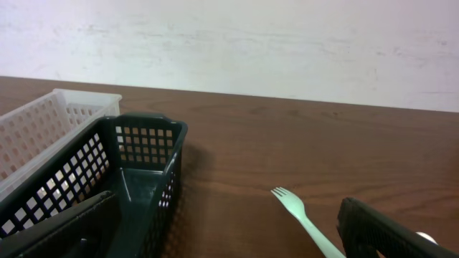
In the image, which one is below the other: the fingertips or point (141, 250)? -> point (141, 250)
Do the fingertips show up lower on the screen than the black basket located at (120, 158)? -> yes
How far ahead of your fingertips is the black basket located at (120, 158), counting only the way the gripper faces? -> 222 mm
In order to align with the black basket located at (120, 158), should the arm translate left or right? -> left
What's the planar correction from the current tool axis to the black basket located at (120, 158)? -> left 161 mm and down 113 mm
